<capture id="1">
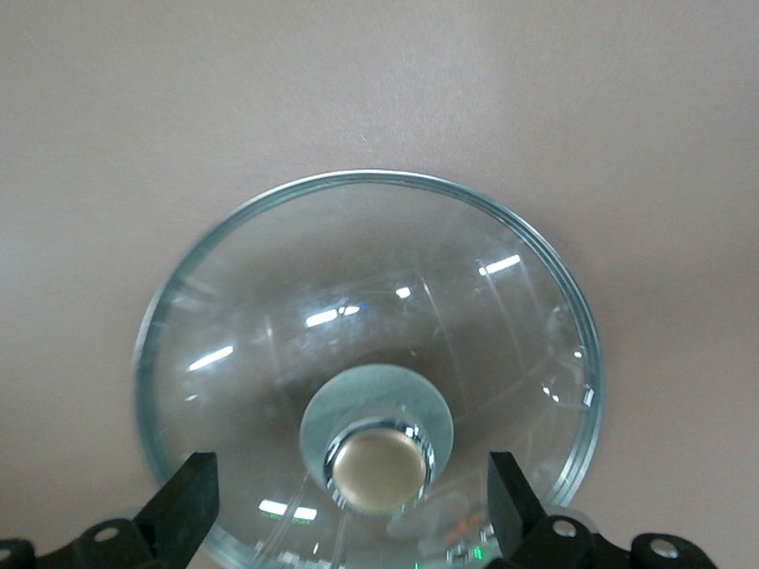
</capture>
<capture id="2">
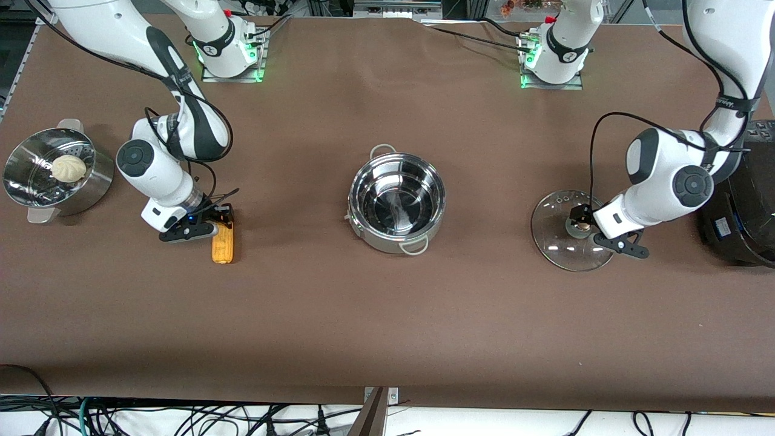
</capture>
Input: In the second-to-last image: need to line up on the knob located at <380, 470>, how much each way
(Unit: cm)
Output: 0.9 cm to the right; 0.9 cm down
